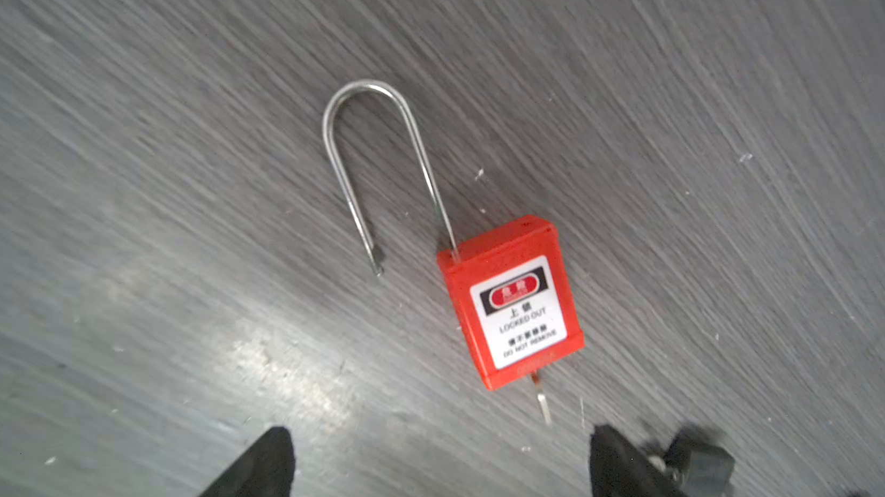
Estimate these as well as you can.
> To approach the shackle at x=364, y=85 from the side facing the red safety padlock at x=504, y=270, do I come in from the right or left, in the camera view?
right
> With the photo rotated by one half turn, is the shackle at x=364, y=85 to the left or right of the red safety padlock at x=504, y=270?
right
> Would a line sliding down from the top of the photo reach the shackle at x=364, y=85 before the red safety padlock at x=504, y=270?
yes
